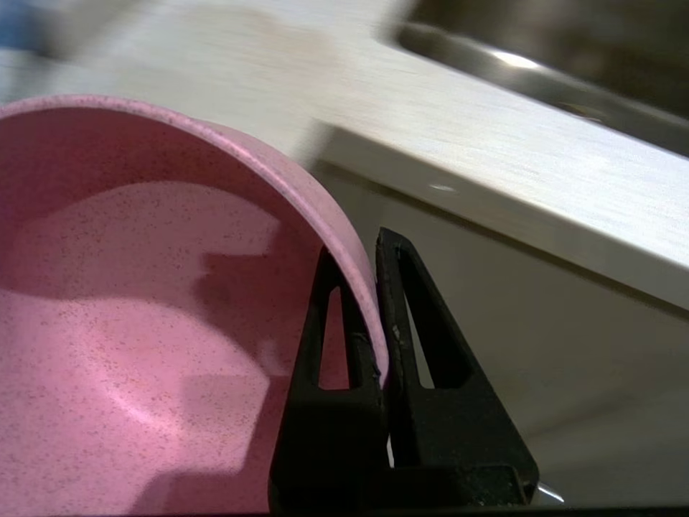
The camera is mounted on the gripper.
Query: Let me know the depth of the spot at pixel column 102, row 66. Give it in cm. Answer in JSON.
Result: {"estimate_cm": 34.8}
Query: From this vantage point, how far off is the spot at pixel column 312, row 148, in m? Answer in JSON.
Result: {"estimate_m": 0.349}
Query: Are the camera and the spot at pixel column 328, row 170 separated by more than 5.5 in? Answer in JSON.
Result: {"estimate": true}
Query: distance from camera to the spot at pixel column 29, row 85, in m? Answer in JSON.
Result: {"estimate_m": 0.313}
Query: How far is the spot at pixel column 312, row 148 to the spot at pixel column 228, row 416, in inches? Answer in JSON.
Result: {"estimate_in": 8.9}
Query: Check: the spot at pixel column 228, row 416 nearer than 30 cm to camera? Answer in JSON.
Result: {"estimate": true}
